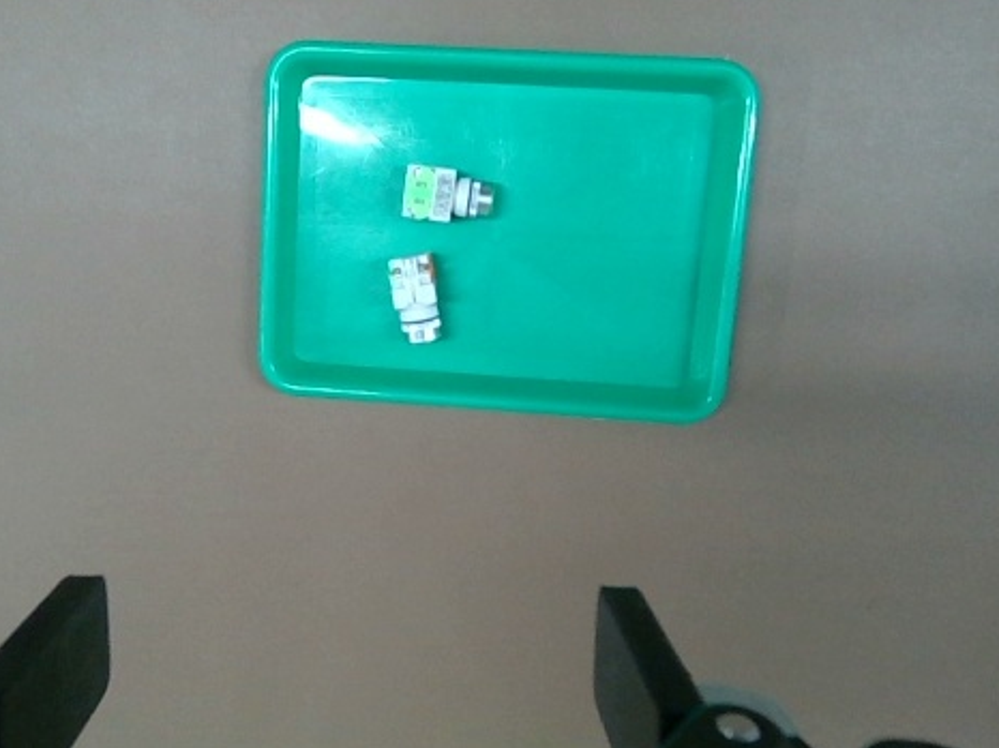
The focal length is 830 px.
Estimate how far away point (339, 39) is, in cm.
59.5
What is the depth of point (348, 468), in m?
0.649
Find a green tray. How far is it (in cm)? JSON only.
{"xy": [614, 247], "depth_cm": 60.4}
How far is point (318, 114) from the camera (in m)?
0.603
